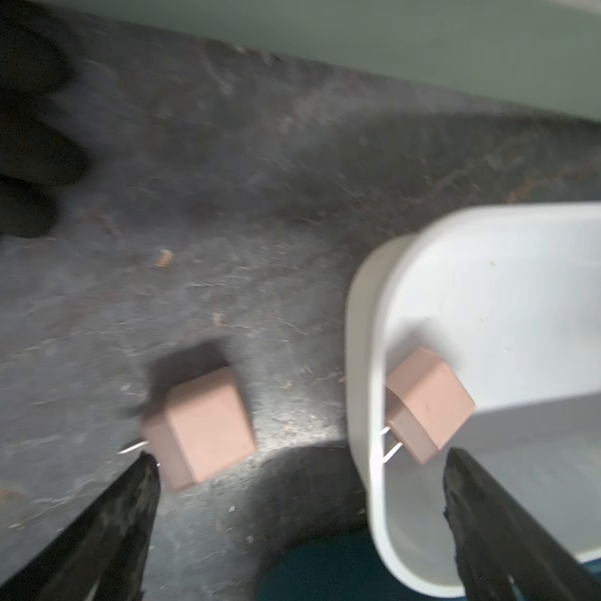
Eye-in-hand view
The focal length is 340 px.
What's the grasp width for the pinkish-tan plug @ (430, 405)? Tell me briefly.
Something like 4.4cm.
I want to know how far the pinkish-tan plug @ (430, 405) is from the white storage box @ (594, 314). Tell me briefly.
About 14.4cm.
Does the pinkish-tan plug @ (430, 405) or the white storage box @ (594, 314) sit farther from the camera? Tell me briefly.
The white storage box is farther.
